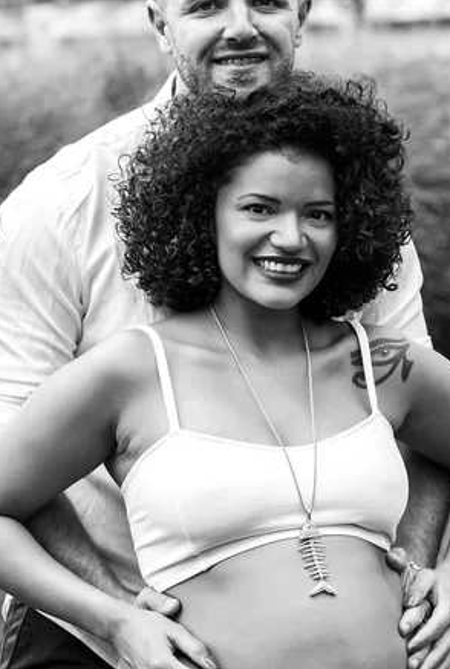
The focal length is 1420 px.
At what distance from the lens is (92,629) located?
7.86ft

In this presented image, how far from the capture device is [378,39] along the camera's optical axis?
10298mm

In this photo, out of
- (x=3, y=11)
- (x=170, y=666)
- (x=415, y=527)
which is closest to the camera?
(x=170, y=666)

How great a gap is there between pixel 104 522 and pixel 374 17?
522 inches

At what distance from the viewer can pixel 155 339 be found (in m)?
2.47

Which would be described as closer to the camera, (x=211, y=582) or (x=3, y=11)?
(x=211, y=582)

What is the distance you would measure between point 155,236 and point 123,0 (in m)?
18.1

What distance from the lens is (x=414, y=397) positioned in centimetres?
259

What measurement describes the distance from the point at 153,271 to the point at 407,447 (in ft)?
2.01

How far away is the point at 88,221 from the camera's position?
8.95 feet

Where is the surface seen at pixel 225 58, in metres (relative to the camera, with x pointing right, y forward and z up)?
(0.00, 2.71, 0.53)

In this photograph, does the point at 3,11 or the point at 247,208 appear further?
the point at 3,11

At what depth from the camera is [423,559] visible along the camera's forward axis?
269 cm

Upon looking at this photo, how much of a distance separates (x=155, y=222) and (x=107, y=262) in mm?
239

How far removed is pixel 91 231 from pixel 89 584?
2.21 ft

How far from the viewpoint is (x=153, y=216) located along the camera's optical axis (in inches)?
99.3

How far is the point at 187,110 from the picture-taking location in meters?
2.55

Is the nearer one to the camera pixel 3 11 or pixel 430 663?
pixel 430 663

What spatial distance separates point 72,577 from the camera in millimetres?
2424

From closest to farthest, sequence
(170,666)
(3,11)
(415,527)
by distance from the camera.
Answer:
(170,666), (415,527), (3,11)

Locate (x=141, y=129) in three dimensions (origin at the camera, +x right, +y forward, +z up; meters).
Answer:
(-0.17, 2.85, 0.41)

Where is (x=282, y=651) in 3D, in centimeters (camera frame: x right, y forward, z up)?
(9, 228, -51)

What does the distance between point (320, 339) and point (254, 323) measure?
14cm
